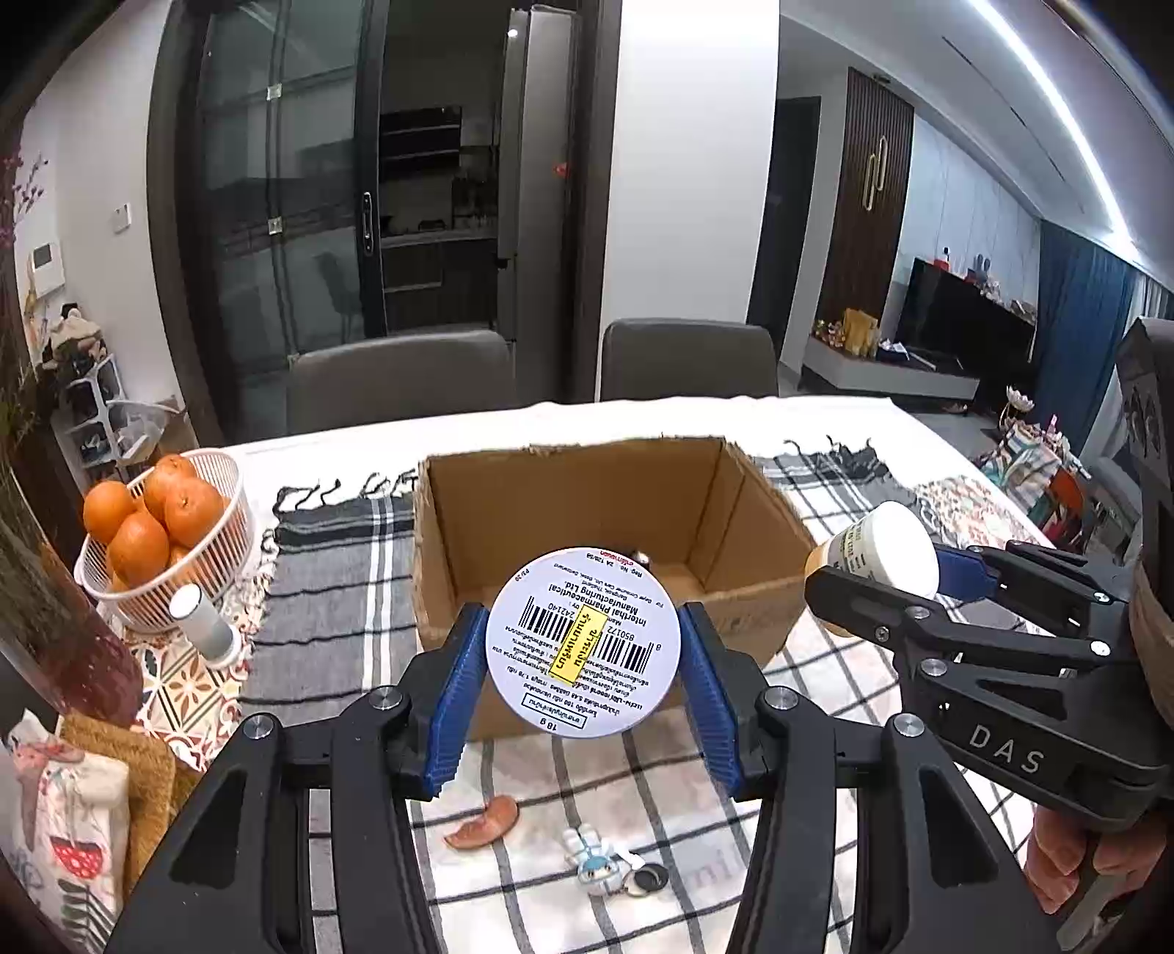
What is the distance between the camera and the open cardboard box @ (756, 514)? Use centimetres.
Somewhere near 31.4 cm.
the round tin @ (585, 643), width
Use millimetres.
47 mm, roughly.
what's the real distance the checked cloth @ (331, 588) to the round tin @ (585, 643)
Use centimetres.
~37.4 cm
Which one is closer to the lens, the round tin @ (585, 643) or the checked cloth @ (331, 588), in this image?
The round tin is in front.
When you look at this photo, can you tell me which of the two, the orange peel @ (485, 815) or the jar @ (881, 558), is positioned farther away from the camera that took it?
My answer is the orange peel.
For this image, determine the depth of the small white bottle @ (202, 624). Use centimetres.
27.1 cm from the camera.
